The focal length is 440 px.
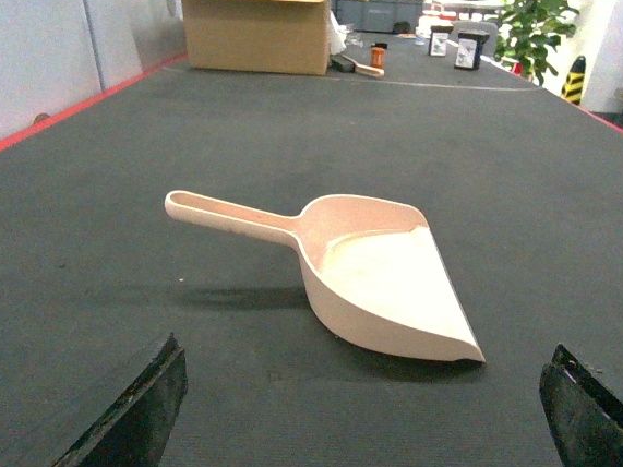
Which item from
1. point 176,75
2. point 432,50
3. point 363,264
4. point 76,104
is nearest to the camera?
point 363,264

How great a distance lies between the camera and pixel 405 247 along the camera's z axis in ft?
1.67

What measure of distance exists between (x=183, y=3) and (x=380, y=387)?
55.13 inches

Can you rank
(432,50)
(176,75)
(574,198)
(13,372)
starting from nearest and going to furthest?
(13,372), (574,198), (176,75), (432,50)

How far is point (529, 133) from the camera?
3.093ft

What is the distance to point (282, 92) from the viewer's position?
51.16 inches

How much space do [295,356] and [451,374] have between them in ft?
0.42

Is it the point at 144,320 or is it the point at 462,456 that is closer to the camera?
the point at 462,456

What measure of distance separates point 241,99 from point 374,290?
914 mm

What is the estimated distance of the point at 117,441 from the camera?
0.07m

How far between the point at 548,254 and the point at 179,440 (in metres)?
0.44

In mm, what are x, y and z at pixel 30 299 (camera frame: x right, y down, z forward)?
(-265, 63, 425)

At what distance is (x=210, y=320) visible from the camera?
402 millimetres

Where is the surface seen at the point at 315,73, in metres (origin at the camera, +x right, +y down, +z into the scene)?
(0.016, -0.541, 1.488)

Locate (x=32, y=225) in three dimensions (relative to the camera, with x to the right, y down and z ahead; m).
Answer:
(-0.340, -0.010, 0.549)

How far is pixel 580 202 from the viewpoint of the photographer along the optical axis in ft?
2.10

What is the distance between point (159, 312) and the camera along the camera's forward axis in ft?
1.34

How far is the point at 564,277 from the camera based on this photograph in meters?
0.46

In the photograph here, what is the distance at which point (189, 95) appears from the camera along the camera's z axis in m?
1.23

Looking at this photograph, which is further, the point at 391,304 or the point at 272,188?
the point at 272,188

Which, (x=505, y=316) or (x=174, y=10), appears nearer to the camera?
(x=505, y=316)

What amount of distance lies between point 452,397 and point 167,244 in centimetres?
35.0

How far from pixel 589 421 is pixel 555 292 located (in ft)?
1.35
